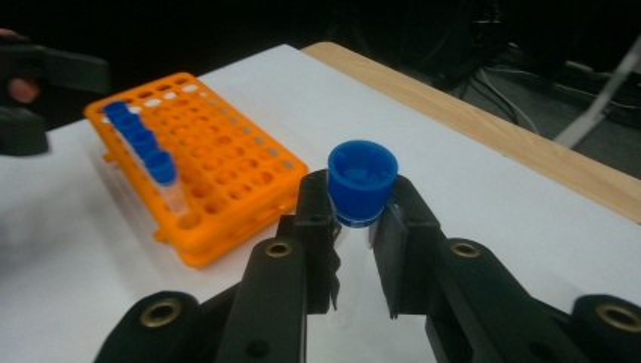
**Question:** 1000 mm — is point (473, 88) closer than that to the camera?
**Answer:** no

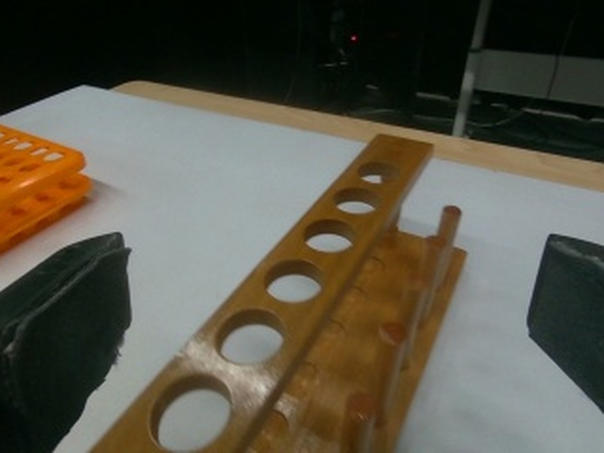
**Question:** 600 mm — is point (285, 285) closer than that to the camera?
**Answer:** yes

